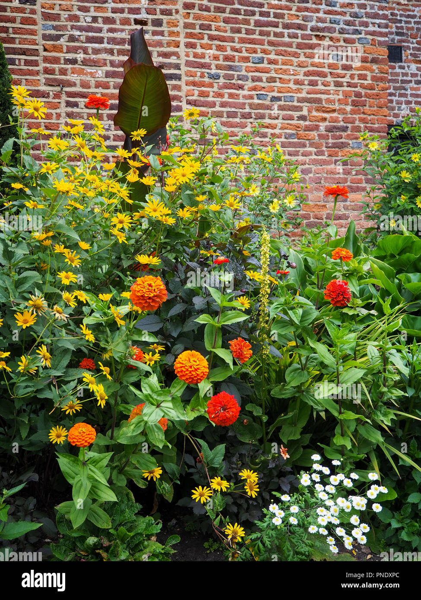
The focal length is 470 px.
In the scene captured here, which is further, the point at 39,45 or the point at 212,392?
the point at 39,45

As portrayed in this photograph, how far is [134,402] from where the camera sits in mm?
1475

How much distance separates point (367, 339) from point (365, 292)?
46 cm

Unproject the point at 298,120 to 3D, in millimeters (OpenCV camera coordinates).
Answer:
(845, -1734, 4496)

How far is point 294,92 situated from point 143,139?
99.0 inches

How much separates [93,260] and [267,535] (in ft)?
3.49

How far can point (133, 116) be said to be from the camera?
8.28 feet

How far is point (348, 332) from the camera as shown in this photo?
1.75 meters

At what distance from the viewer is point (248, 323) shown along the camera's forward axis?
5.72ft

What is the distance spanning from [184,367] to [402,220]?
2.51 m

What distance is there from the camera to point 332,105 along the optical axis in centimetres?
462

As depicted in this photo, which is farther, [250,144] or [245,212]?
[250,144]

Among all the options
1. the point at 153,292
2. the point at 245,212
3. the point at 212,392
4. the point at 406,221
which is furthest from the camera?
the point at 406,221

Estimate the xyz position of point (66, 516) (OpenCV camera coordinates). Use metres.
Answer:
(-0.40, 0.61, 1.31)

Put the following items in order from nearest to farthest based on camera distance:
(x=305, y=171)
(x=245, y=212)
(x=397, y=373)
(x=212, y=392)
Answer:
(x=212, y=392) → (x=397, y=373) → (x=245, y=212) → (x=305, y=171)

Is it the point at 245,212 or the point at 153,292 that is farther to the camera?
the point at 245,212

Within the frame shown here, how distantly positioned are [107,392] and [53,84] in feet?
10.5

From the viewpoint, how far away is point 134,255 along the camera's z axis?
1.70m

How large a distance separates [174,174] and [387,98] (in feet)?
13.9

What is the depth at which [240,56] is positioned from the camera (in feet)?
13.8

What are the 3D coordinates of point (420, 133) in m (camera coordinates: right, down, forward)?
(1.56, -1.24, 3.47)

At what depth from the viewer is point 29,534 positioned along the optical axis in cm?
136

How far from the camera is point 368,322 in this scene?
204 cm
